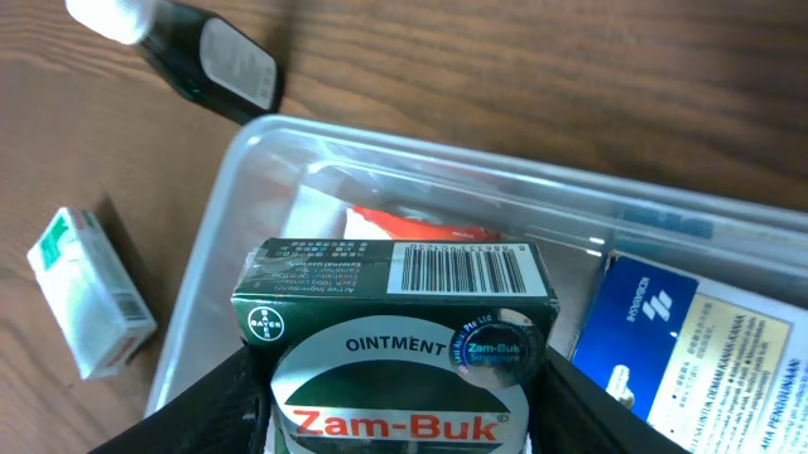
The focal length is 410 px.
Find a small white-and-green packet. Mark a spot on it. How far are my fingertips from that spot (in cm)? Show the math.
Where the fingertips would meet: pixel (399, 375), depth ≈ 9.5 cm
Small white-and-green packet: pixel (89, 293), depth ≈ 27.4 cm
Ahead = object depth − fingertip depth = 27.4 − 9.5 = 17.9 cm
Right of the fingertips ≈ -21.0 cm
Down from the fingertips ≈ 1.1 cm
Distance = √(ahead² + right² + down²) = √(17.9² + (-21.0)² + 1.1²) = 27.6 cm
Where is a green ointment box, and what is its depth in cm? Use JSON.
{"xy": [404, 341], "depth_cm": 7.5}
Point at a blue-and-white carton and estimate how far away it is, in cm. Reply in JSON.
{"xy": [682, 341], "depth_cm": 14.2}
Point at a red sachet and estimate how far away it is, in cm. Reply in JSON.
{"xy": [417, 225], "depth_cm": 18.7}
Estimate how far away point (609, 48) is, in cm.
19.6
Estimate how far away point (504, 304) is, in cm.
7.2
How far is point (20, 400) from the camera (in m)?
0.335
